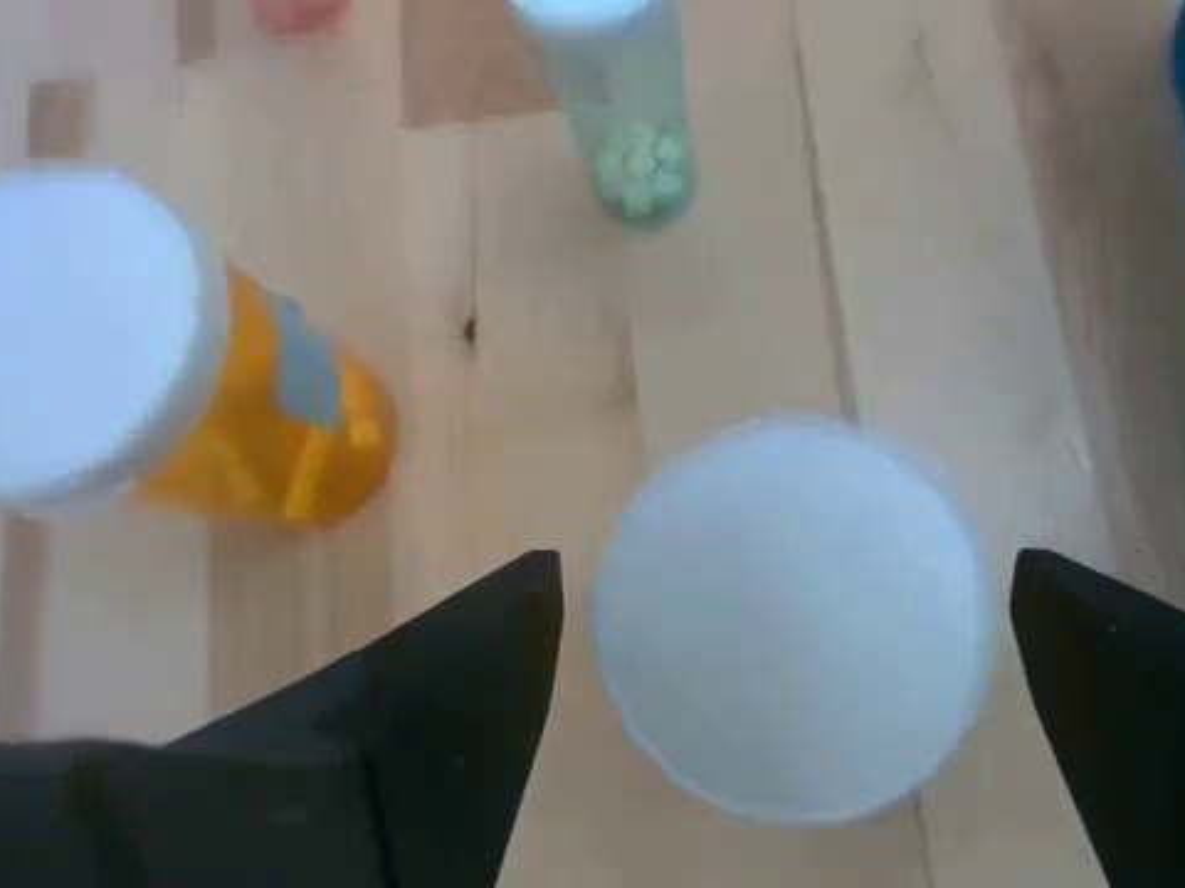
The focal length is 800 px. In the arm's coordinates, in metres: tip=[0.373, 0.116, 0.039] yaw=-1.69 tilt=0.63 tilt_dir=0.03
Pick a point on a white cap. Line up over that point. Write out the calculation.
White cap: pixel (796, 612)
Where the gripper would land: (789, 582)
Gap right in the picture ≈ 0.001 m
Gap up in the picture ≈ -0.006 m
Picture right, in the arm's axes = (cos(yaw), sin(yaw)) = (cos(-1.69), sin(-1.69)) = (-0.119, -0.993)
Picture up, in the arm's axes = (-sin(yaw), cos(yaw)) = (0.993, -0.119)
Move = gap right · picture right + gap up · picture up = 0.001 · (-0.119, -0.993) + (-0.006) · (0.993, -0.119) = (-0.006, 0.000) m
Target = tip + move = (0.373, 0.116) + (-0.006, 0.000) = (0.367, 0.116) m
Length of the move = √((-0.006)² + 0.000²) = 0.006 m
Lined up before the move (within 0.02 m)? 0.006 < 0.02, so yes
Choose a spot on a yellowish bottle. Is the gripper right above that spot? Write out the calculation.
Yellowish bottle: pixel (127, 378)
Where the gripper would land: (789, 582)
Gap right in the picture ≈ -0.080 m
Gap up in the picture ≈ 0.023 m
Picture right, in the arm's axes = (cos(yaw), sin(yaw)) = (cos(-1.69), sin(-1.69)) = (-0.119, -0.993)
Picture up, in the arm's axes = (-sin(yaw), cos(yaw)) = (0.993, -0.119)
Move = gap right · picture right + gap up · picture up = -0.080 · (-0.119, -0.993) + 0.023 · (0.993, -0.119) = (0.032, 0.077) m
Target = tip + move = (0.373, 0.116) + (0.032, 0.077) = (0.405, 0.193) m
Length of the move = √(0.032² + 0.077²) = 0.083 m
Lined up (within 0.02 m)? 0.083 ≥ 0.02, so no
